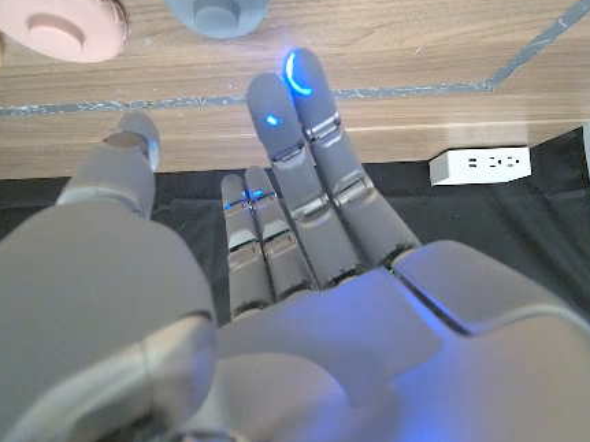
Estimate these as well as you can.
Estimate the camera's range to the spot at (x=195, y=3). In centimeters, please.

Estimated at 16.8 cm.

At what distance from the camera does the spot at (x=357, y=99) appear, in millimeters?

Looks like 329 mm.

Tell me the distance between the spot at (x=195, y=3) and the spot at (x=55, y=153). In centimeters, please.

~40.8 cm

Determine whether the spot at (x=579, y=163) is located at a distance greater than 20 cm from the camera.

yes

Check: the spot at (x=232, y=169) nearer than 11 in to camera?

no

